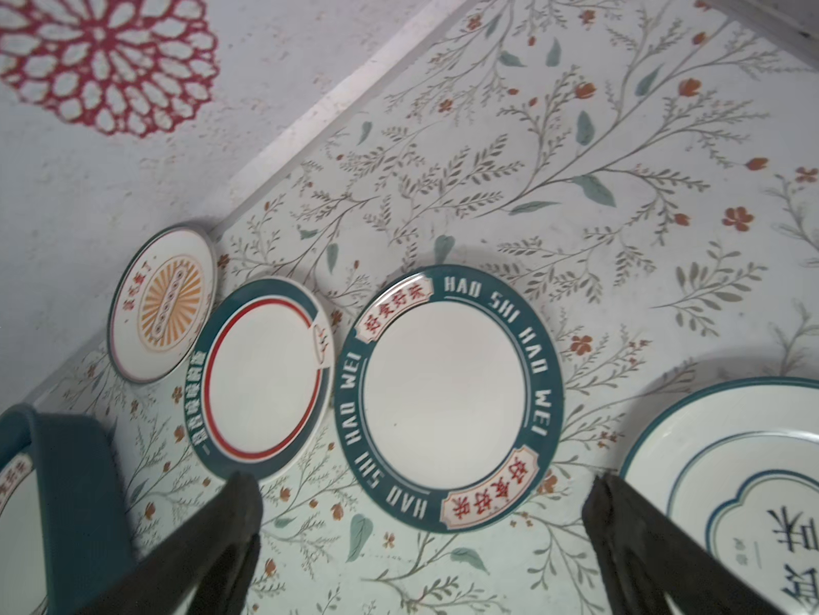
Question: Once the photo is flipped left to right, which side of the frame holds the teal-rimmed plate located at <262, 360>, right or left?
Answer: Right

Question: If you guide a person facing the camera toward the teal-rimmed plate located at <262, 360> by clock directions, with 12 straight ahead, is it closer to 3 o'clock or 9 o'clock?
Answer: 3 o'clock

